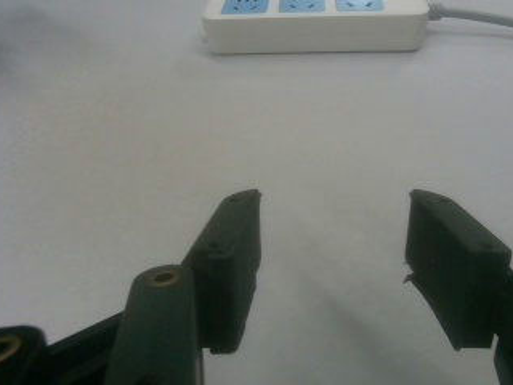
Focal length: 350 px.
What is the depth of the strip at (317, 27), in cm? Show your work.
Real span ≈ 16.1 cm
Endpoints: (204, 27), (425, 27)
Span in the image = 425 − 204 = 221 px
Distance = focal length × real span ÷ span in the image = 350 × 16.1 ÷ 221 = 25.5 cm
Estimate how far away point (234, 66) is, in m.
0.260
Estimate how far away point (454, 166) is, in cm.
19.0
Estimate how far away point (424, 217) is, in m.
0.089
